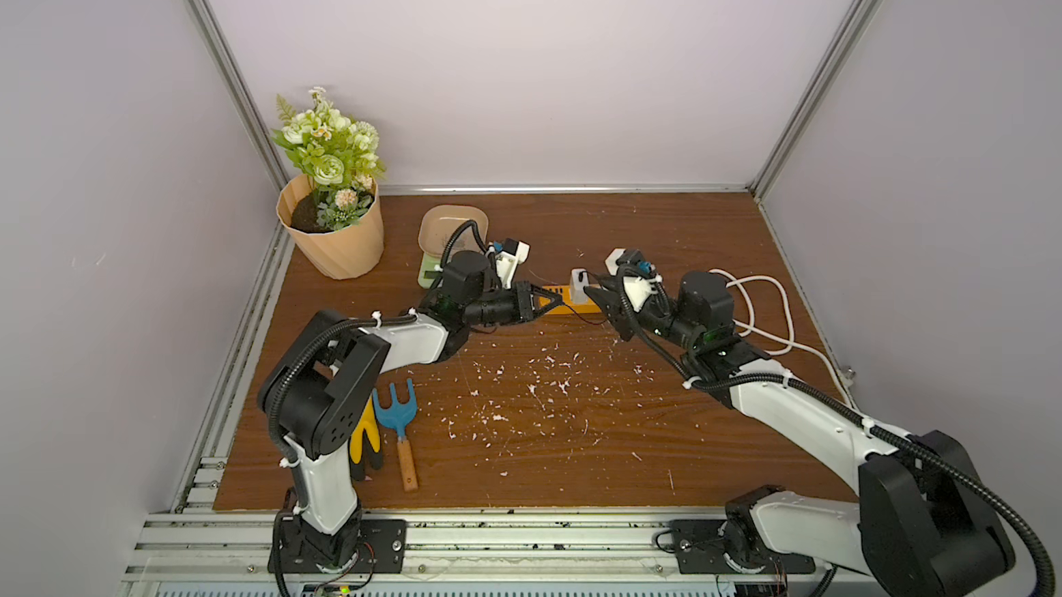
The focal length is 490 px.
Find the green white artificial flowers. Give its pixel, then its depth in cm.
(338, 157), 92.0 cm
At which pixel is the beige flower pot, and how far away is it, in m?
(339, 227), 0.921 m
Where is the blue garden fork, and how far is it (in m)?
(396, 413), 0.870 m
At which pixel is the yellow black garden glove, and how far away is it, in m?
(368, 429), 0.847 m
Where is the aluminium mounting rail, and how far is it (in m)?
(579, 542), 0.763 m
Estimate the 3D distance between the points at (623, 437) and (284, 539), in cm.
56.6
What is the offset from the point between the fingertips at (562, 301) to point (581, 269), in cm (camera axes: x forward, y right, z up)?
9.6, 5.0, 4.9
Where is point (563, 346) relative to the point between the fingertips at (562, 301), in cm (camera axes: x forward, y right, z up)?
9.9, 1.6, -10.0
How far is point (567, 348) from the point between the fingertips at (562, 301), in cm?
14.6
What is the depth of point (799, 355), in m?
0.947
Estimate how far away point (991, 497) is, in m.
0.391
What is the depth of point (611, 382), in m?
0.921
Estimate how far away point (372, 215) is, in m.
0.952
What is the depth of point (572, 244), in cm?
112.9
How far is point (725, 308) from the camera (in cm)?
63.1
